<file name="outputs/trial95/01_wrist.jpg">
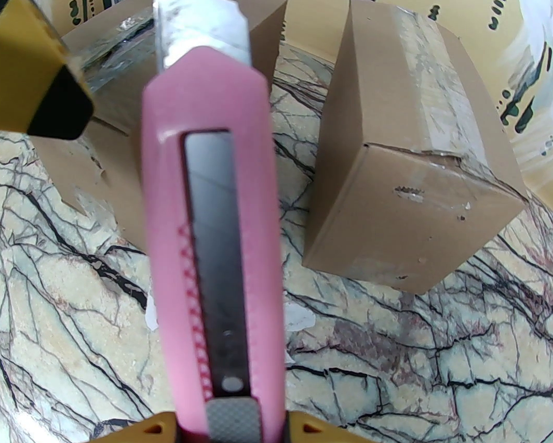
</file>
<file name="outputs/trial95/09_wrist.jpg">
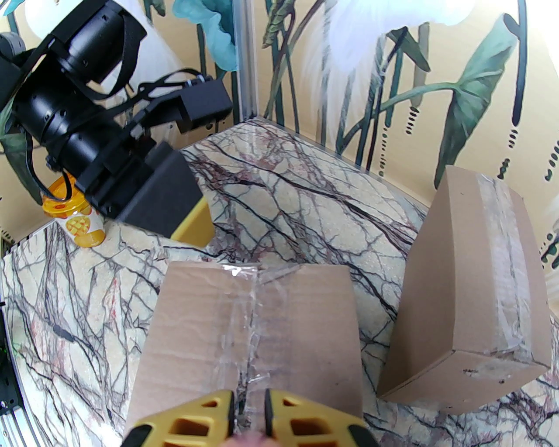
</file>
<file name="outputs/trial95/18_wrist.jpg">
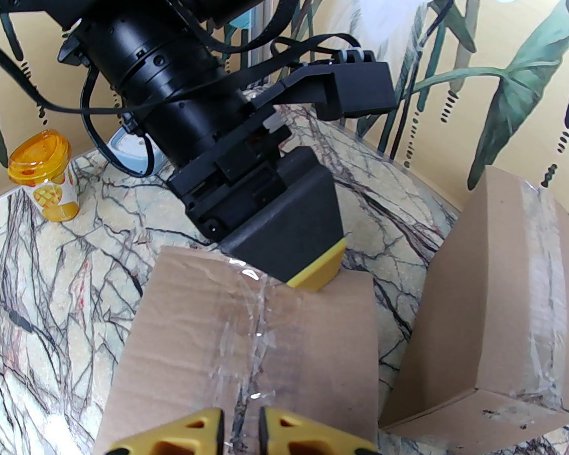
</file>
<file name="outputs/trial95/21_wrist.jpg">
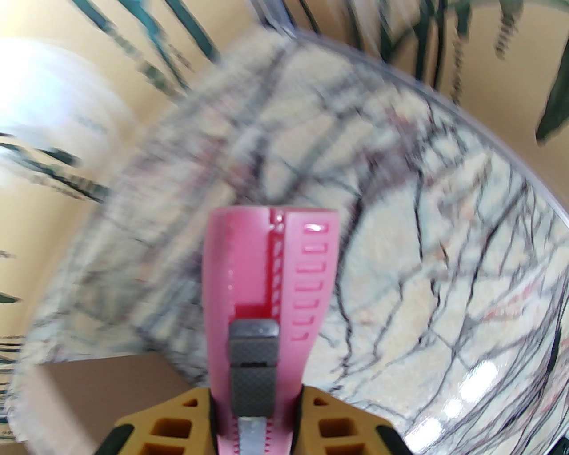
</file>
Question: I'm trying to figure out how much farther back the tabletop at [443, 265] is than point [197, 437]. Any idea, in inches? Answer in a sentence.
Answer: My estimate is 6.7 inches.

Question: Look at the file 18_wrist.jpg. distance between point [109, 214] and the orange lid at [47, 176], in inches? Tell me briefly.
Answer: approx 4.4 inches

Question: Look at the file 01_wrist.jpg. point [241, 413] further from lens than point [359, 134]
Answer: no

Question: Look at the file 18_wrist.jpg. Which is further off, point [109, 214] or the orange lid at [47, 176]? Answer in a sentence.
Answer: Point [109, 214] is further away.

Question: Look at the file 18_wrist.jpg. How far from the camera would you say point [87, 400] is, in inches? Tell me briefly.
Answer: Roughly 10.2 inches.

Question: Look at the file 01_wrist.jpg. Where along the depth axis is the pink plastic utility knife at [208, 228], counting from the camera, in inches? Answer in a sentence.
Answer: I'd say 2.5 inches.

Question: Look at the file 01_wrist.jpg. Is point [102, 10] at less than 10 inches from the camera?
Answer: no

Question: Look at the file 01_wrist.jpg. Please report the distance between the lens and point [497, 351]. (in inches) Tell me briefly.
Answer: 11.7 inches.

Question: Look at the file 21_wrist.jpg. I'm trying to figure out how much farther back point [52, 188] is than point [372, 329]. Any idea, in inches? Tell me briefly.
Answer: Looks like 4.5 inches.

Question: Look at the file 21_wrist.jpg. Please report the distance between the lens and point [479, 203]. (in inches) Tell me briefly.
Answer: Somewhere near 8.9 inches.

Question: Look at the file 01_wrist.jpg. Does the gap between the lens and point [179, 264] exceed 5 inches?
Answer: no

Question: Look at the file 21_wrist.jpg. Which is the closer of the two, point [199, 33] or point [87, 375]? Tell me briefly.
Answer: Closer: point [87, 375]

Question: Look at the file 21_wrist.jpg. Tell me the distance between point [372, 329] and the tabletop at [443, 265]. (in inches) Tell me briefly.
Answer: Around 3.5 inches.

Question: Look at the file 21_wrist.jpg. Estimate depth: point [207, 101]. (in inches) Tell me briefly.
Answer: 14.6 inches from the camera.

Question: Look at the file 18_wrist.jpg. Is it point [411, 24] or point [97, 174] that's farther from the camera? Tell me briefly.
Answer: Probably point [97, 174].

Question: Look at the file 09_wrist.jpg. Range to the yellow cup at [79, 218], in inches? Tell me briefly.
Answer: Depth: 15.3 inches.

